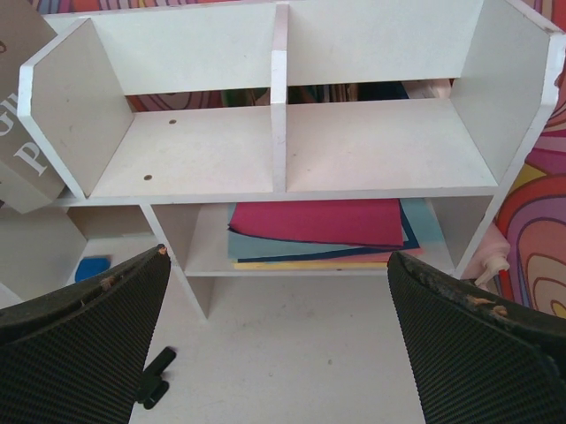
[request] please estimate depth for pixel (538, 147)
Tell me briefly.
[reply] The depth is 40.8 cm.
[request] please estimate depth for pixel (516, 226)
Tell me briefly.
[reply] The depth is 46.8 cm.
[request] please estimate depth for pixel (431, 42)
Tell me briefly.
[reply] The depth is 33.7 cm.
[request] please estimate depth for pixel (107, 106)
Tell me briefly.
[reply] The depth is 35.6 cm.
[request] please estimate depth for pixel (471, 138)
Tell me briefly.
[reply] The depth is 34.2 cm.
[request] please estimate depth for pixel (491, 134)
Tell me briefly.
[reply] The depth is 30.6 cm.
[request] From this vantage point, how far off is pixel (493, 58)? Tell me briefly.
[reply] 29.7 cm from the camera.
[request] What's the 3D distance pixel (431, 42) to pixel (538, 147)? Tell me briefly.
[reply] That's roughly 19.3 cm.
